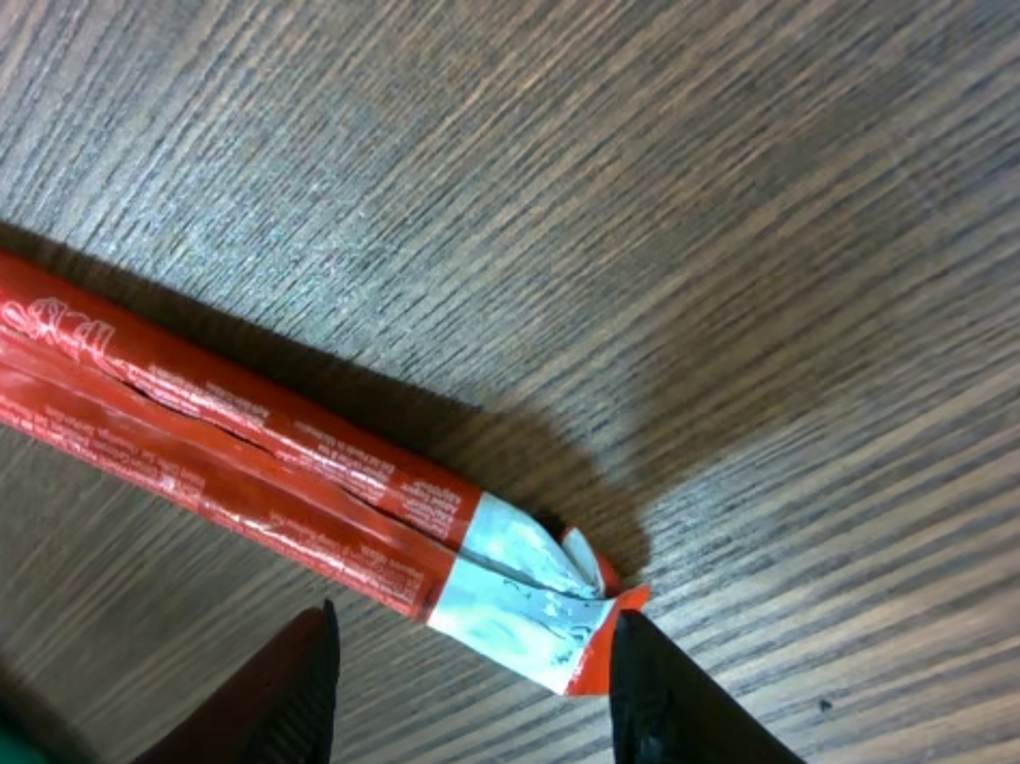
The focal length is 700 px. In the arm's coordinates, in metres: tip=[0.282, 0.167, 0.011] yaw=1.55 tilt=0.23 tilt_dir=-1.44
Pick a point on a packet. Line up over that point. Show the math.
Packet: at (41, 356)
Going straight down, the gripper lands at: (485, 597)
Error right in the image ≈ -0.072 m
Error up in the image ≈ 0.030 m
Image right, in the arm's axes = (cos(yaw), sin(yaw)) = (cos(1.55), sin(1.55)) = (0.021, 1.000)
Image up, in the arm's axes = (-sin(yaw), cos(yaw)) = (-1.000, 0.021)
Move = error right × image right + error up × image up = -0.072 × (0.021, 1.000) + 0.030 × (-1.000, 0.021) = (-0.032, -0.071) m
Goal = tip + move = (0.282, 0.167) + (-0.032, -0.071) = (0.250, 0.096) m
Length of the move = √((-0.032)² + (-0.071)²) = 0.078 m
Lined up to begin with (within 0.02 m)? 0.078 ≥ 0.02, so no
